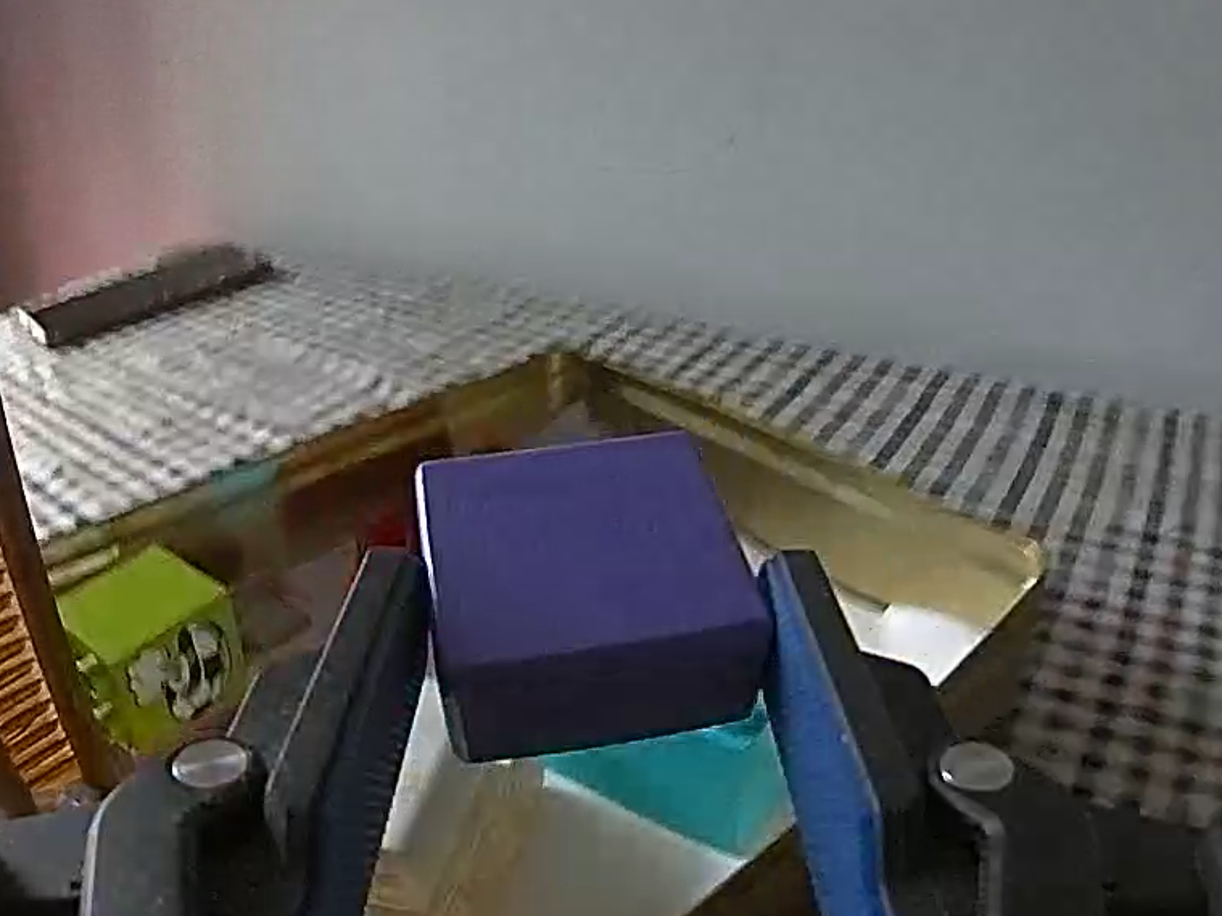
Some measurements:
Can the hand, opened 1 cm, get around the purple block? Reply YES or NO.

NO.

